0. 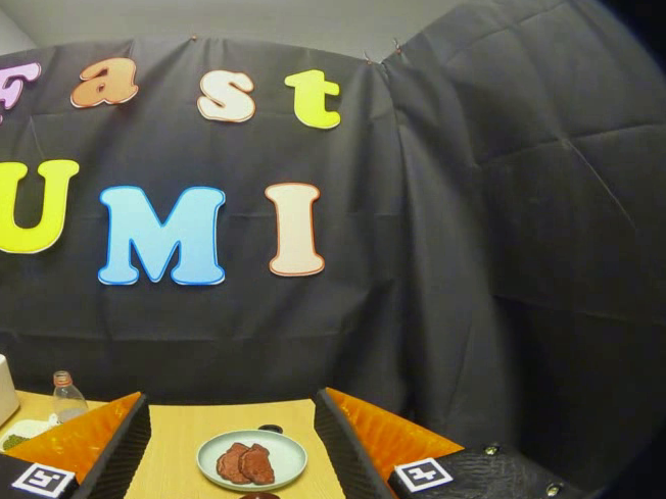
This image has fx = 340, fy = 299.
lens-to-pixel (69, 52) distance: 68 cm
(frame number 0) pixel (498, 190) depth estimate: 78 cm
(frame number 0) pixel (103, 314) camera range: 70 cm
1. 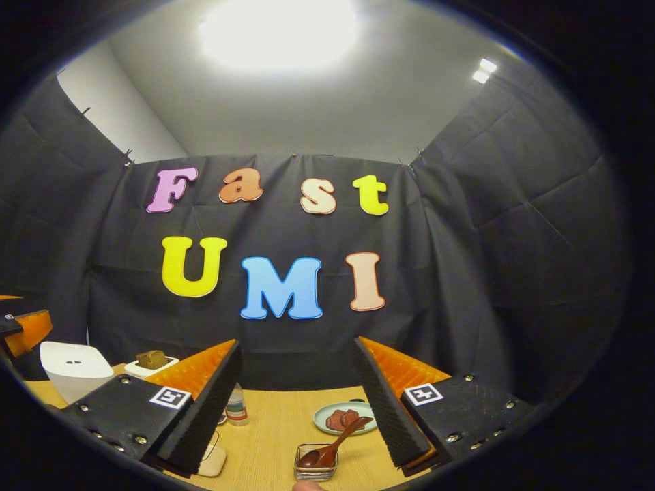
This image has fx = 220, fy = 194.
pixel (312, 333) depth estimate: 87 cm
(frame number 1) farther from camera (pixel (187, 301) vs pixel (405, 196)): pixel (405, 196)
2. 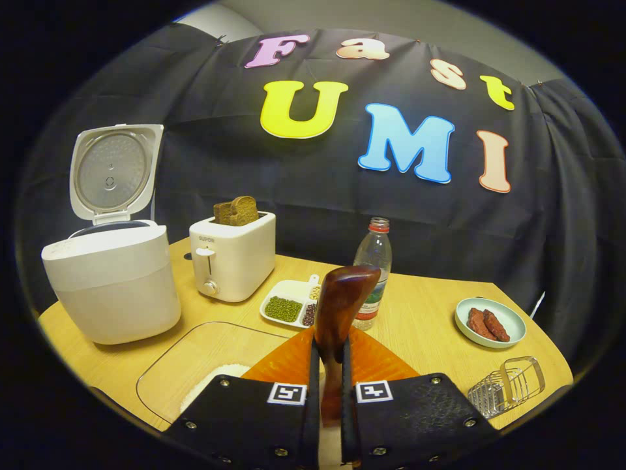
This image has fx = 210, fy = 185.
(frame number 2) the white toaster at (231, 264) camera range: 36 cm
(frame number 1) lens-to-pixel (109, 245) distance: 73 cm
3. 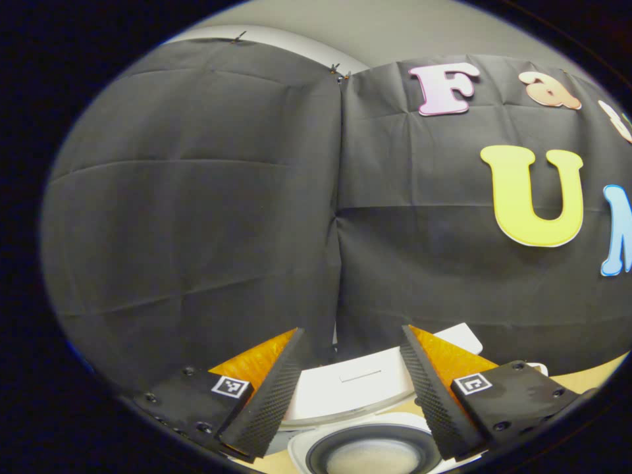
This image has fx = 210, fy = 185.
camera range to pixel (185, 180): 47 cm
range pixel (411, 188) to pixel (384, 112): 41 cm
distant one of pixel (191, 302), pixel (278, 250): pixel (278, 250)
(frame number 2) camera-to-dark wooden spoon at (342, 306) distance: 9 cm
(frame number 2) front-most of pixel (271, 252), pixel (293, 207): pixel (271, 252)
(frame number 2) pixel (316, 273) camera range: 57 cm
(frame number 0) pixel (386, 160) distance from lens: 108 cm
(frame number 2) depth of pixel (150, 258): 20 cm
